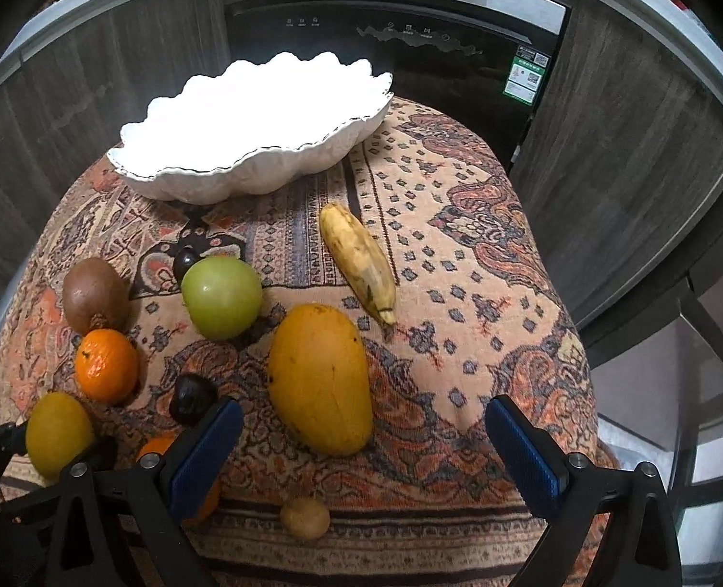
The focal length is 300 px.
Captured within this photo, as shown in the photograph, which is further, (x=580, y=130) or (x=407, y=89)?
(x=407, y=89)

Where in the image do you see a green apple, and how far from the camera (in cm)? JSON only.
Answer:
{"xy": [221, 297], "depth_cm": 14.0}

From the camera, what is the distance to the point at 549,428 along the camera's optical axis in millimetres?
139

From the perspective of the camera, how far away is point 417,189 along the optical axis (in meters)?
0.244

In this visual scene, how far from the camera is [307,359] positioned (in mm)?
126

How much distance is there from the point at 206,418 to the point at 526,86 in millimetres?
474

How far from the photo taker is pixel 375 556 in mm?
103

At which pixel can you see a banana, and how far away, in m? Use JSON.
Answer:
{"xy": [359, 262], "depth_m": 0.164}

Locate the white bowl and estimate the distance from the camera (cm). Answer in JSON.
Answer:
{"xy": [205, 185], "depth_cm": 16.9}

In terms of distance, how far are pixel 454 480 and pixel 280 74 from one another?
0.447m

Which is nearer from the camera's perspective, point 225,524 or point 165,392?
point 225,524

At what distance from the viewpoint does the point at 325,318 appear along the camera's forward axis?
13.9 centimetres

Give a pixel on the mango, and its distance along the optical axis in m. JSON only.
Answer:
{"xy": [322, 377], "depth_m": 0.124}

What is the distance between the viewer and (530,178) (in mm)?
396

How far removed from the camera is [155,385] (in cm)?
14.5

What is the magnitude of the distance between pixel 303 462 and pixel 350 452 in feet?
0.091

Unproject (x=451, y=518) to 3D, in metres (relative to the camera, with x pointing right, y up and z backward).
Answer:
(0.046, -0.114, -0.114)

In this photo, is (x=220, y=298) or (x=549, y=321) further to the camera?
(x=549, y=321)

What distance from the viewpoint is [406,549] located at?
0.105m

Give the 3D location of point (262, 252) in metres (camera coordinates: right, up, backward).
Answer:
(-0.069, 0.029, -0.198)

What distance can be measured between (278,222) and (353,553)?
222 millimetres
